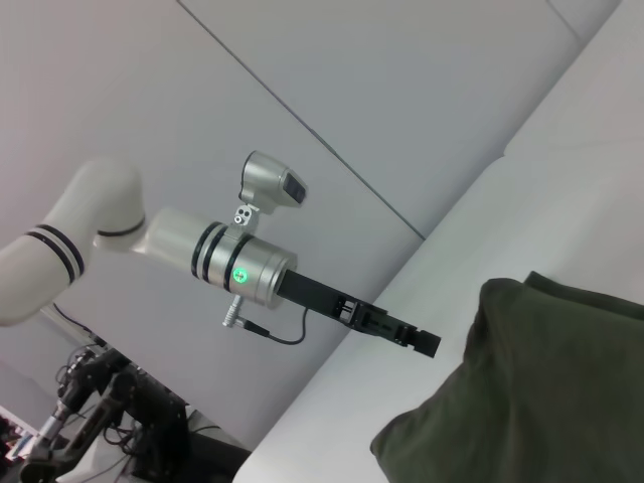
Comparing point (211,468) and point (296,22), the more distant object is point (211,468).
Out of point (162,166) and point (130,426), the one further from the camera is point (130,426).
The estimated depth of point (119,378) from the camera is 144.1 cm.
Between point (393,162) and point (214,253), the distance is 38.9 cm.
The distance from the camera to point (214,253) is 57.4 cm.
